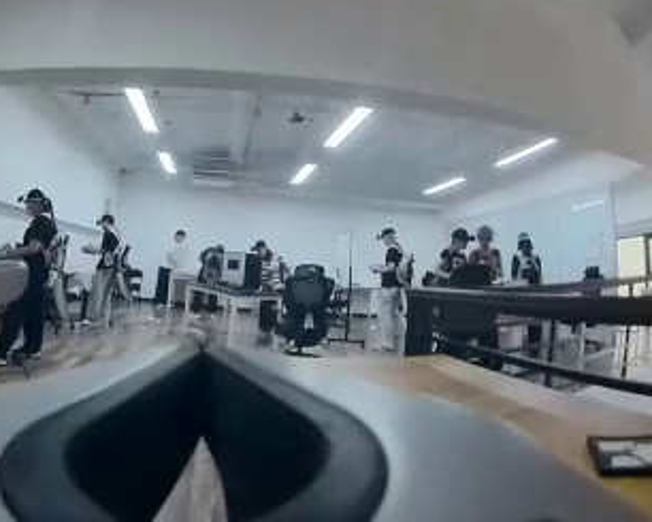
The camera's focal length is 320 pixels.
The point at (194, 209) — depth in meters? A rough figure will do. Roughly 5.4 metres
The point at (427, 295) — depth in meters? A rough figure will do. Roughly 1.8 metres
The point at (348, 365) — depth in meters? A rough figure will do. Roughly 1.3 metres
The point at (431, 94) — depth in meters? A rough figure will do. Roughly 1.9 metres
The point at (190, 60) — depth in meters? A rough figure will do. Roughly 1.4 metres
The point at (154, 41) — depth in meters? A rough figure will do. Roughly 1.4 metres
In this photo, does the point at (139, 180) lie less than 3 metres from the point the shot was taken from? Nope
